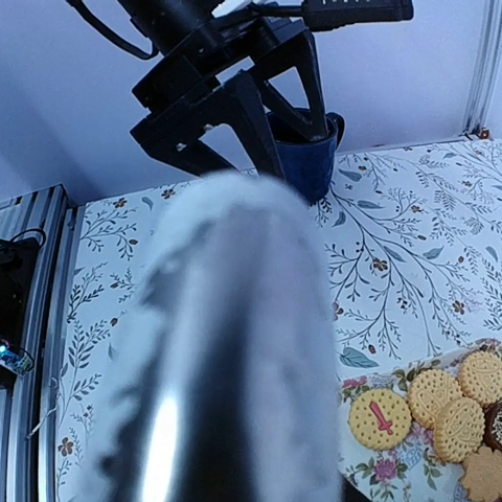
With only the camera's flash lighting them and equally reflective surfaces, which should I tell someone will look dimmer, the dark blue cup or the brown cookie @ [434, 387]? the dark blue cup
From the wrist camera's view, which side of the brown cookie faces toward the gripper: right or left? left
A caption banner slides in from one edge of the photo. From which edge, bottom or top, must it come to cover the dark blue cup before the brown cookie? top
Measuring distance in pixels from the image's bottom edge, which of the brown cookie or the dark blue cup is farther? the dark blue cup
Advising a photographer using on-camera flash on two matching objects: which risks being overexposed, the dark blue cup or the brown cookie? the brown cookie
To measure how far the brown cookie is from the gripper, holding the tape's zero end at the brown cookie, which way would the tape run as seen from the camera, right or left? left
